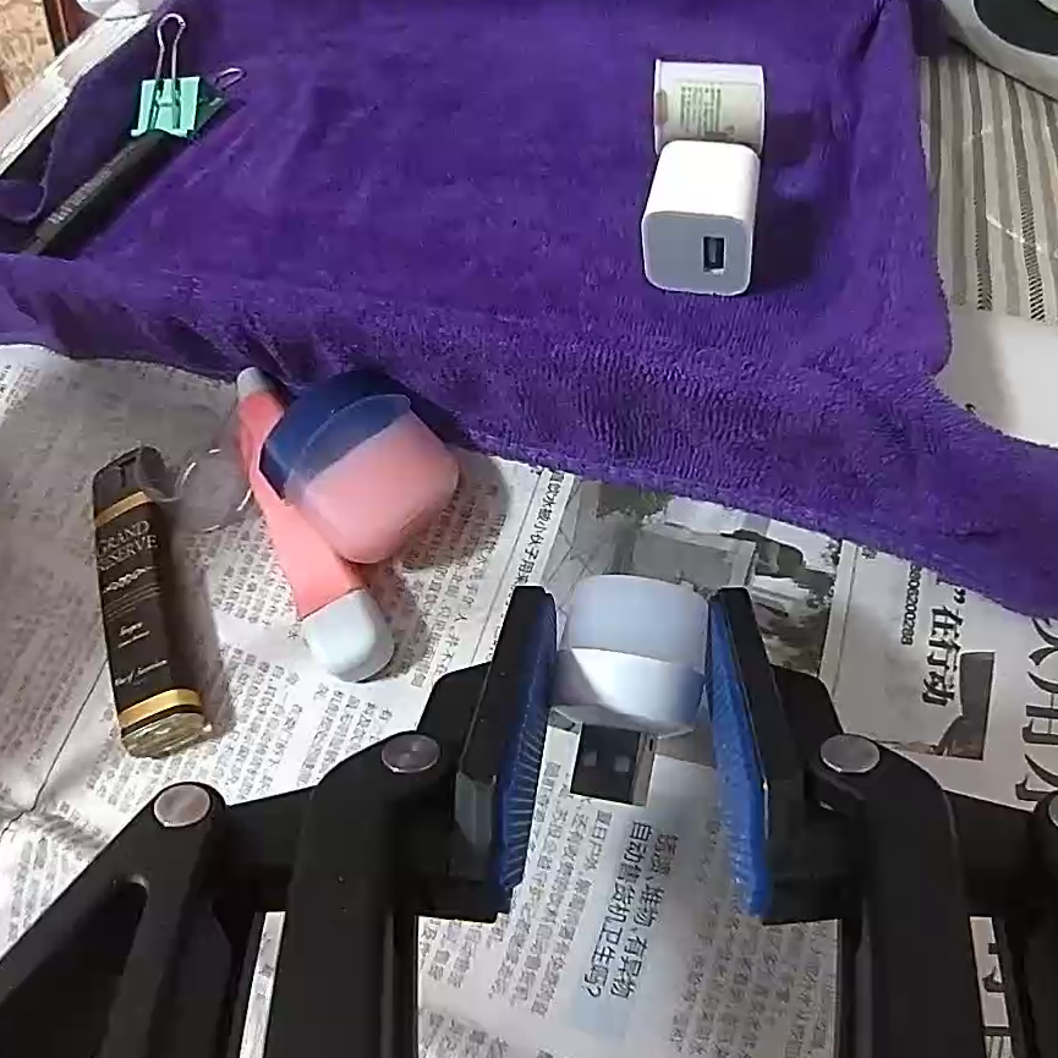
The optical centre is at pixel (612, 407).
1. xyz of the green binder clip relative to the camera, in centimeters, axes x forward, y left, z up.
(25.1, 18.7, 12.9)
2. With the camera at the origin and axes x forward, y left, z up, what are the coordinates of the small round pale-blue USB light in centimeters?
(10.3, 0.1, -3.4)
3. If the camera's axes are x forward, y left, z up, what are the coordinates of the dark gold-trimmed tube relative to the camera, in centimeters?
(14.3, 11.1, -4.2)
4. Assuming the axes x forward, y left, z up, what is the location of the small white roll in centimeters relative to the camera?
(19.6, -2.2, 8.9)
